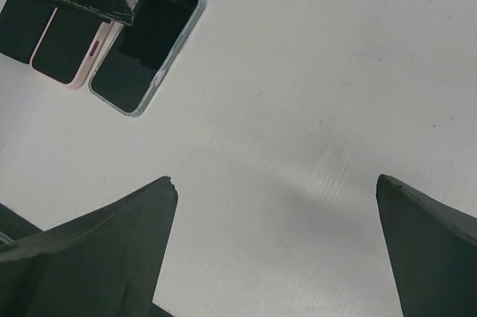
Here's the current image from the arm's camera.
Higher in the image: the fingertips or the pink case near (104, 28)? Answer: the pink case near (104, 28)
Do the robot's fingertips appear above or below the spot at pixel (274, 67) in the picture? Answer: below
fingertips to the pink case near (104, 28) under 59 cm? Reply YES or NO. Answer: YES
